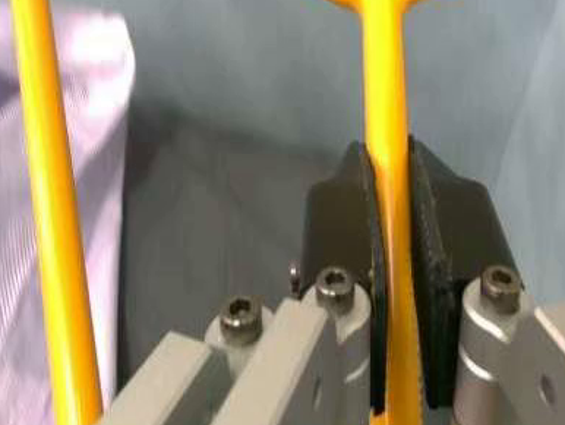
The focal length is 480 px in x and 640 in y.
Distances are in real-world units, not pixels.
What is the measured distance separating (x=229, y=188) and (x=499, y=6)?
0.24 metres

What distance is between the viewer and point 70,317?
13.7 centimetres

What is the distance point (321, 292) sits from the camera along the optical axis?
0.09m

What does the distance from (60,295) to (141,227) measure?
0.885 ft

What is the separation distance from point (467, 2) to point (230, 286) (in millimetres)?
232

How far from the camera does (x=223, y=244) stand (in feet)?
1.27

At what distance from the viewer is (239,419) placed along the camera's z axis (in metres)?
0.06

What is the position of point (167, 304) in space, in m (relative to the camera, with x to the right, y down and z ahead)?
(-0.080, 0.048, 0.354)

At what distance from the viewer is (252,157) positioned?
0.45 meters

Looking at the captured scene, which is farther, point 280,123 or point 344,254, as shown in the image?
point 280,123

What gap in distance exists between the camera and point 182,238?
1.285 feet

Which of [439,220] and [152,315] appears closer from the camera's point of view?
[439,220]

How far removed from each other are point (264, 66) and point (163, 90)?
4.37 inches

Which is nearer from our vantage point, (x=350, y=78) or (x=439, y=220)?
(x=439, y=220)

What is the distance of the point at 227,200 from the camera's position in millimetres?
415

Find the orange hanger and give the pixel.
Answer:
(384, 66)

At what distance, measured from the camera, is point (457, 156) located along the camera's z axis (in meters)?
0.38

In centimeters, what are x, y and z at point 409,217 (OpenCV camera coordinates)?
(3.2, 0.1, 11.8)
